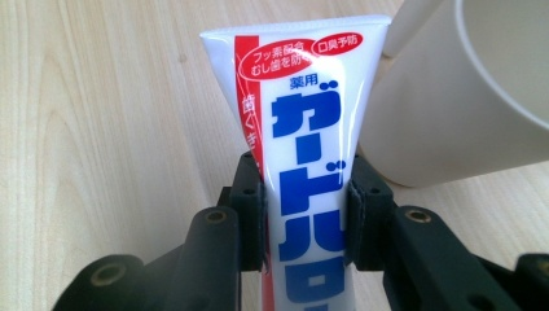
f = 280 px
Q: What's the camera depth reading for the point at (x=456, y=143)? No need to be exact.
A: 107 millimetres.
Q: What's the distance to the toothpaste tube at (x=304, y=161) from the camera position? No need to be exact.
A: 81 millimetres.
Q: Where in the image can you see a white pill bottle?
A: Not in frame.
